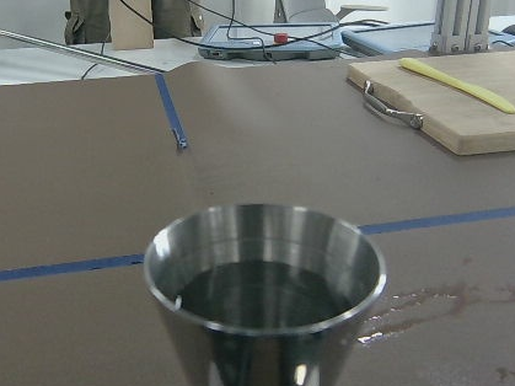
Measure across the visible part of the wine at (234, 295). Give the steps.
Actual size ~ 5.4 cm
Edge pixels: (178, 295), (337, 295)
Size in pixels = 337 - 178 = 159 px
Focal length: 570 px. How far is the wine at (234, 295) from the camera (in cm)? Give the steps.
Distance from the camera = focal length * actual size / size in pixels = 570 * 5.4 / 159 = 19.4 cm
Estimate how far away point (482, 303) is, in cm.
29.3
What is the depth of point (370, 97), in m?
0.569
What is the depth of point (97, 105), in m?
0.605
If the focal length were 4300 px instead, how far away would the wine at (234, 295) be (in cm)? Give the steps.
Distance from the camera = focal length * actual size / size in pixels = 4300 * 5.4 / 159 = 146.0 cm
